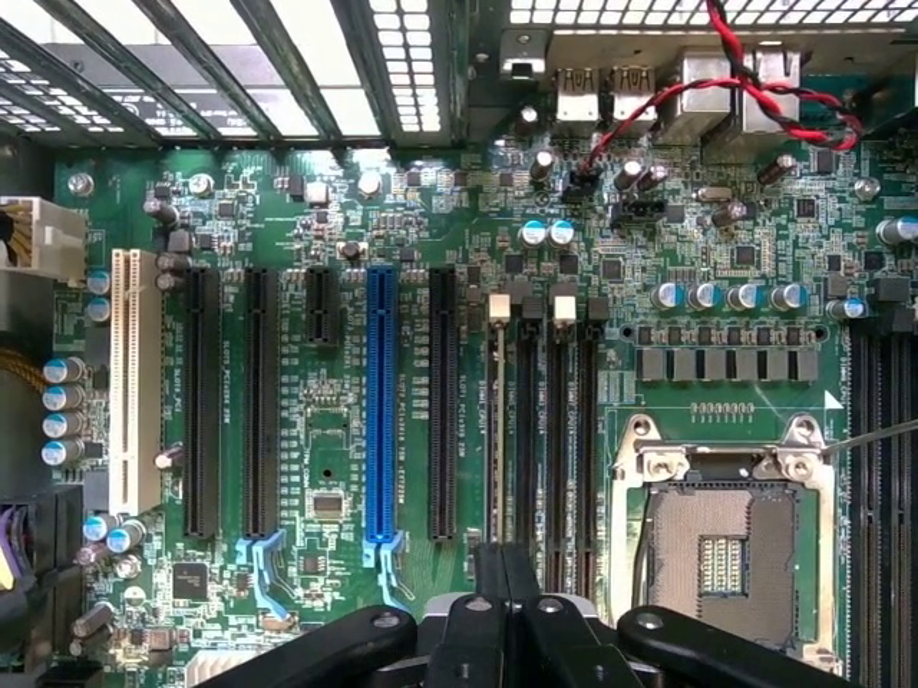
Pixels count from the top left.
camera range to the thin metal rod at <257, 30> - 12.6 centimeters
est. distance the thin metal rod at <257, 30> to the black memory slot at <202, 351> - 10.3 centimeters
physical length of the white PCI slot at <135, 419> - 8.5 centimeters
